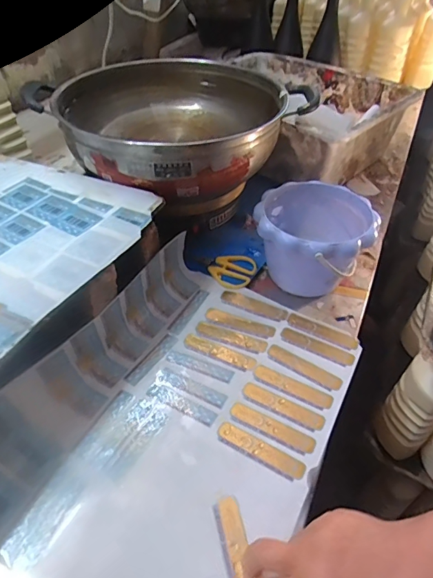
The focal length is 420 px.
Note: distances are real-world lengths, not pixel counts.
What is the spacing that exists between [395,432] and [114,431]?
450 millimetres

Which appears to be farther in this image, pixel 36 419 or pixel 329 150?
pixel 329 150

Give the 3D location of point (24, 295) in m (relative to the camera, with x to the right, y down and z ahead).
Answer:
(-0.187, 0.006, 0.410)

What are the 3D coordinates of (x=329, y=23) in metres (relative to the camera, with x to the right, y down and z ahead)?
(0.270, -0.634, 1.008)

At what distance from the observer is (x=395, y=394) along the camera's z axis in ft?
2.140

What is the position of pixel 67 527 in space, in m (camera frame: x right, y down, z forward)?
(-0.134, 0.215, 0.379)

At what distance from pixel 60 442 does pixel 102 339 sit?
11.9 centimetres

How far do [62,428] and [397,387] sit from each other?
48.4cm

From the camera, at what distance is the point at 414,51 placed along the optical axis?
1166 mm

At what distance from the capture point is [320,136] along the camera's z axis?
0.652m

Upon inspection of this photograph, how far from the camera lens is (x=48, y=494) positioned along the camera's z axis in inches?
15.82

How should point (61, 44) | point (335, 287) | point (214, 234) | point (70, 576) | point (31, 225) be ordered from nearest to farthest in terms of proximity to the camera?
point (70, 576) → point (31, 225) → point (335, 287) → point (214, 234) → point (61, 44)

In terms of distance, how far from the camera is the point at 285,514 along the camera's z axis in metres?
0.386

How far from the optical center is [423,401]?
586 mm

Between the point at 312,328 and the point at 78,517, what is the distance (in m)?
0.344

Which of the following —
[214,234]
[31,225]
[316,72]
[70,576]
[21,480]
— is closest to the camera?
[70,576]

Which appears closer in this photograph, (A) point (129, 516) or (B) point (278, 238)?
(A) point (129, 516)

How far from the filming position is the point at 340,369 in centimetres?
50.7

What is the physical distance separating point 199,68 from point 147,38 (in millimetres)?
489

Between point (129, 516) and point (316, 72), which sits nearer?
point (129, 516)

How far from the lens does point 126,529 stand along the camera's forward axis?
0.380 meters

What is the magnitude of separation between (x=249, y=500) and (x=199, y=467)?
5.7 centimetres

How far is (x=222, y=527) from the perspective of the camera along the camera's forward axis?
0.381 meters
